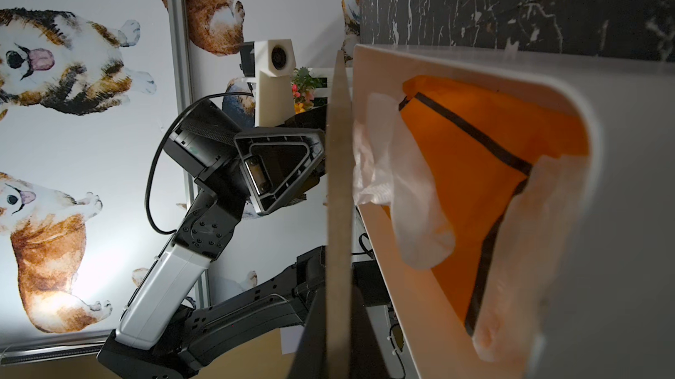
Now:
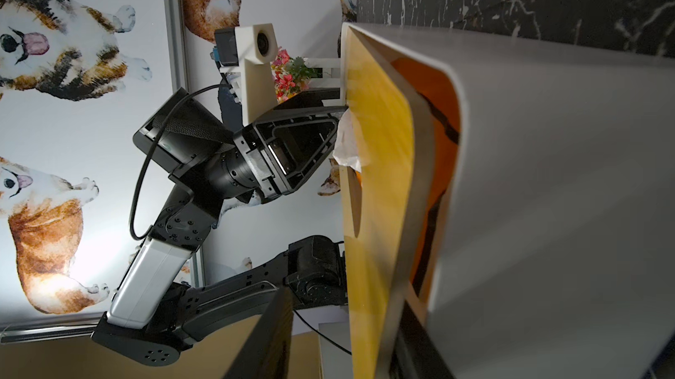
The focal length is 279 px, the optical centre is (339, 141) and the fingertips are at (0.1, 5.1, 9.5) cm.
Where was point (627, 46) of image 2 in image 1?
[662, 46]
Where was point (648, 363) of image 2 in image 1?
out of view
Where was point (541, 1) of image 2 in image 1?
[561, 3]
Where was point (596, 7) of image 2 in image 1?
[624, 7]
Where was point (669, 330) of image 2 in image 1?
out of view
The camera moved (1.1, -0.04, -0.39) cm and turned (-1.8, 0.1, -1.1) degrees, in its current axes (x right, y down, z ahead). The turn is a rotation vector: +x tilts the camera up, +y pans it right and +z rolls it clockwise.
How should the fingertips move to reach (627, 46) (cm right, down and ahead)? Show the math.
Same point in image 1: (662, 46)
Lens distortion: small
Without the rotation = (662, 46) rotated by (1.8, -0.1, 1.1) degrees = (666, 43)
Parallax in x = 666 − 627 = 39 px
Pixels from centre = 666 − 339 = 327 px
Depth = (focal length × move right − pixels from centre × move ahead) ÷ parallax = (279 × 1.1 − 327 × (-0.39)) ÷ 39 = (306.9 − (-127.53)) ÷ 39 = 434.43 ÷ 39 = 11.1 cm
Right of the camera ≈ 11.5 cm
Down from the camera ≈ -3.6 cm
From the fingertips = (right, down, depth) − fingertips = (11.5, -3.6, 11.1) − (0.1, 5.1, 9.5) = (11.4, -8.7, 1.6) cm
If I closed now, would that point be between the fingertips? no
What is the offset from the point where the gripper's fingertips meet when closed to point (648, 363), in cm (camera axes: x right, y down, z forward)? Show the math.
Same point in image 1: out of view, so can't triangulate
Depth ≈ 10.3 cm
Right of the camera ≈ 11.5 cm
Down from the camera ≈ 7.6 cm
From the fingertips = (right, down, depth) − fingertips = (11.5, 7.6, 10.3) − (0.1, 5.1, 9.5) = (11.4, 2.5, 0.8) cm
If I closed now, would that point be between the fingertips? no
